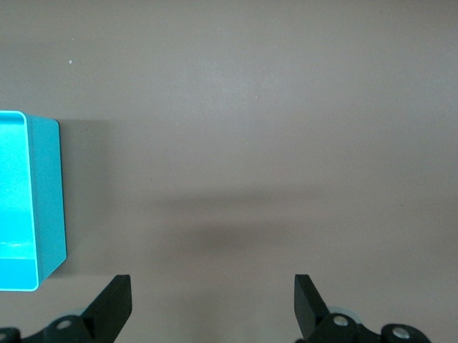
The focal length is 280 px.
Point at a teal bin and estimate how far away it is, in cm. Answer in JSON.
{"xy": [19, 249], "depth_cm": 59.8}
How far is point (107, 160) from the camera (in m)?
0.566
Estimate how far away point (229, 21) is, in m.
0.523
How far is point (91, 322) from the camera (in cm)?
11.3
